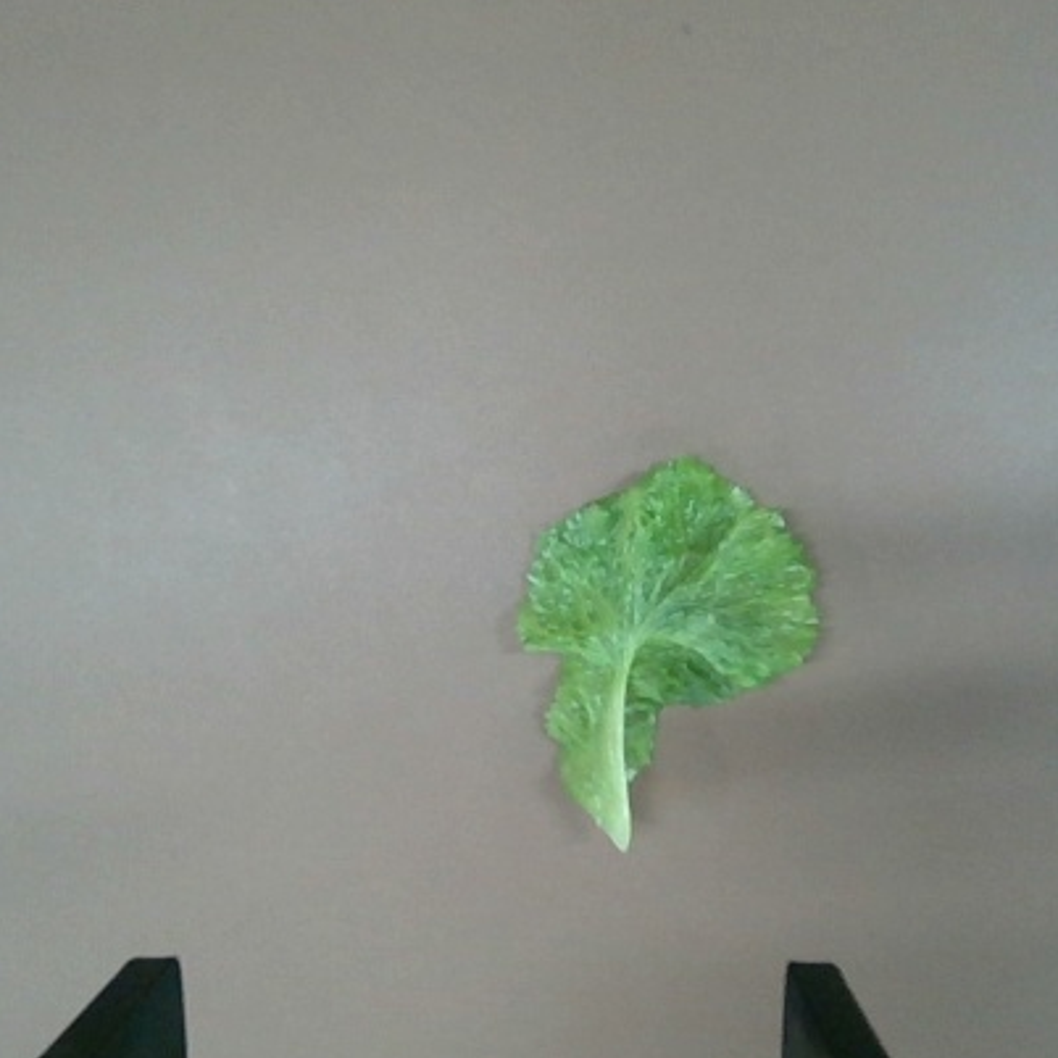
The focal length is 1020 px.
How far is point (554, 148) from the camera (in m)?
0.448
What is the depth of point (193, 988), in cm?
50.0
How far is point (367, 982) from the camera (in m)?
0.496
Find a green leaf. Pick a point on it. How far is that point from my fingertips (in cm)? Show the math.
Where the fingertips would meet: at (483, 1020), depth ≈ 16.4 cm
Green leaf: at (672, 590), depth ≈ 45.3 cm
Forward = object depth - fingertip depth = 45.3 - 16.4 = 28.9 cm
Right of the fingertips ≈ 6.5 cm
Down from the fingertips ≈ -8.2 cm
Total distance = sqrt(forward^2 + right^2 + down^2) = sqrt(28.9^2 + 6.5^2 + (-8.2)^2) = 30.7 cm
